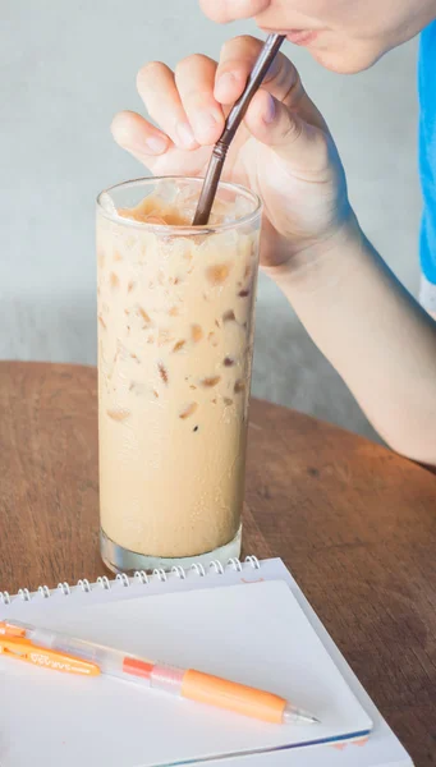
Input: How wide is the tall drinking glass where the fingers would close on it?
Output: roughly 59 mm
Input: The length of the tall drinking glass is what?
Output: roughly 157 mm
